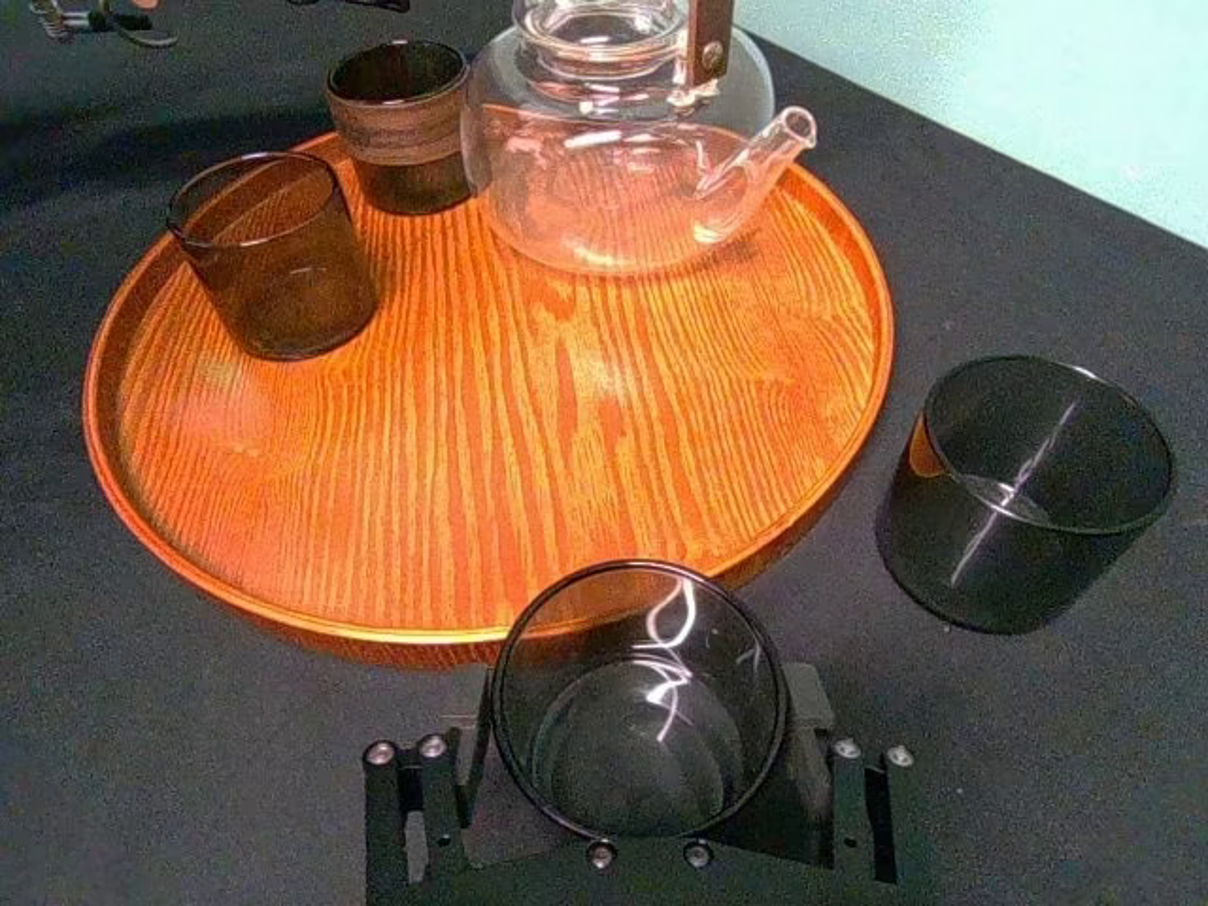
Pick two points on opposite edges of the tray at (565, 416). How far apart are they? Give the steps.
True size ≈ 30.1 cm
Opposite edges: (86, 377), (871, 429)
Size in pixels = sqrt((871 - 86)^2 + (429 - 377)^2) = 787 px
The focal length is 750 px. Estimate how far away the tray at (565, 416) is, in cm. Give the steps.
Depth = focal length * true size / size in pixels = 750 * 30.1 / 787 = 28.7 cm
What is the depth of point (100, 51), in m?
0.526
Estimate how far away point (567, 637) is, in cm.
19.2
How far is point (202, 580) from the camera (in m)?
0.228
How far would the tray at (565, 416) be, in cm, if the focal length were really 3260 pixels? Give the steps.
Depth = focal length * true size / size in pixels = 3260 * 30.1 / 787 = 124.7 cm
